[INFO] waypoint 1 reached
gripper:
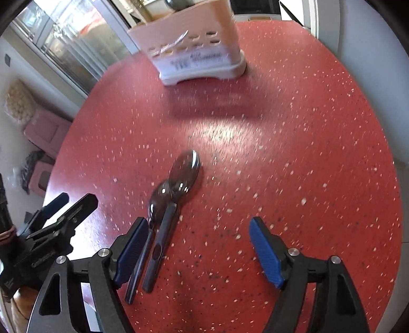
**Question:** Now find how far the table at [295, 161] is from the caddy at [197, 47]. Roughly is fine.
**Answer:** Approximately 19 centimetres.

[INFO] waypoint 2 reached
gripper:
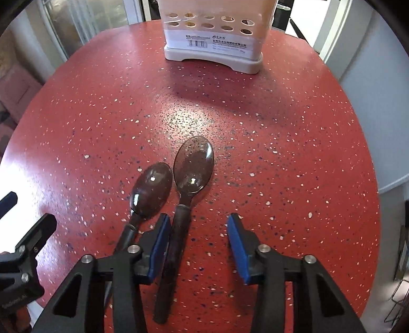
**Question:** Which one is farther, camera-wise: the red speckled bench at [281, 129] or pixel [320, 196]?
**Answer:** The red speckled bench at [281, 129].

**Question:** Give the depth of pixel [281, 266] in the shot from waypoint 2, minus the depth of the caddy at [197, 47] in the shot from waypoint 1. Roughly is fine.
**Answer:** -13 centimetres.

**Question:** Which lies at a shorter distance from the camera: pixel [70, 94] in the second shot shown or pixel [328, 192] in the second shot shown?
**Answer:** Pixel [328, 192] in the second shot shown.

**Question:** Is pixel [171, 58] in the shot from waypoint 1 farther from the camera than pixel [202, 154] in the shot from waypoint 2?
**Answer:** Yep.

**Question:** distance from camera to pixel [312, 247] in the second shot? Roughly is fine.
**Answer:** Approximately 11 centimetres.

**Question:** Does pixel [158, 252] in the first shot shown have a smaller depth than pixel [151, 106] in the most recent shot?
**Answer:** Yep.

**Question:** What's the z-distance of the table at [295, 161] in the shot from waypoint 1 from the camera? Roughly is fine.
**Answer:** Approximately 15 centimetres.

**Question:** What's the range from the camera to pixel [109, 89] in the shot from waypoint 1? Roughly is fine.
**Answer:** Approximately 38 centimetres.

